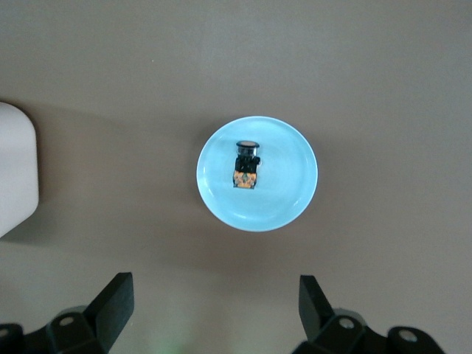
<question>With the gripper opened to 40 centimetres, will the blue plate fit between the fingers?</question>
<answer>yes</answer>
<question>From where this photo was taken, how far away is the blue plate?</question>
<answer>45.9 centimetres or so.</answer>
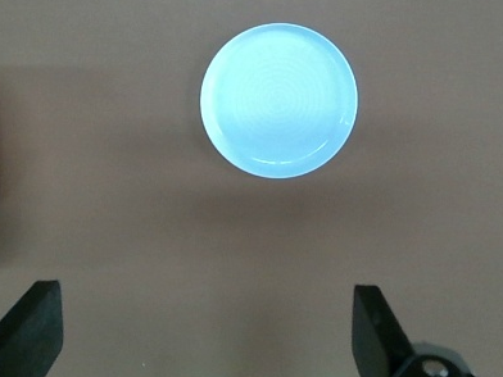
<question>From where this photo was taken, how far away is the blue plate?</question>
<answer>59.8 centimetres or so.</answer>
